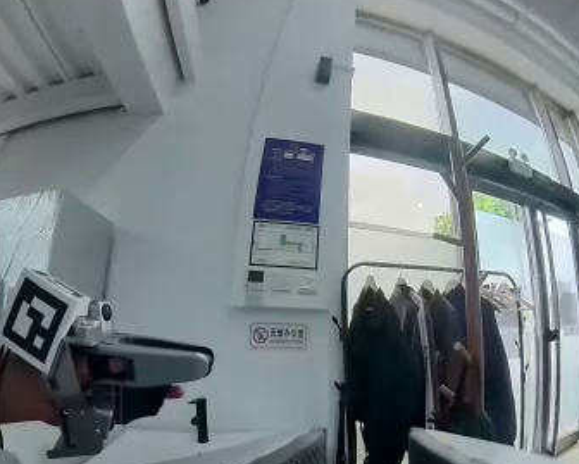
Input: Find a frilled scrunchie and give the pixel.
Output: Frilled scrunchie not visible.
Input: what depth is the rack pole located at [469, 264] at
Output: About 0.49 metres.
